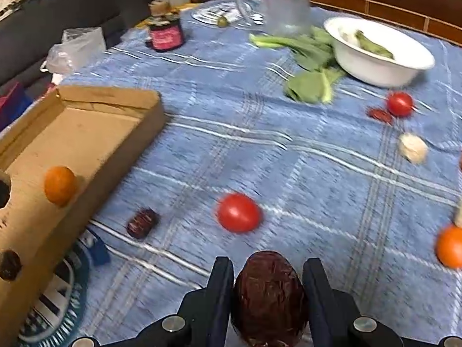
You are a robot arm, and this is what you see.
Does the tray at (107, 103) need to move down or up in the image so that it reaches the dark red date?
Down.

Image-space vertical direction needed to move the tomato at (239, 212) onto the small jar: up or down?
Up.

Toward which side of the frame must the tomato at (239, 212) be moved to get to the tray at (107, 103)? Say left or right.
Left.

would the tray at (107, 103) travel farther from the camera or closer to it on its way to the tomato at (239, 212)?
Closer.

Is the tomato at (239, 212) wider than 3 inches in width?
No.

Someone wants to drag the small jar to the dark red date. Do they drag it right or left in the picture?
Right.

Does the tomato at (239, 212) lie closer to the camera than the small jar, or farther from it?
Closer.

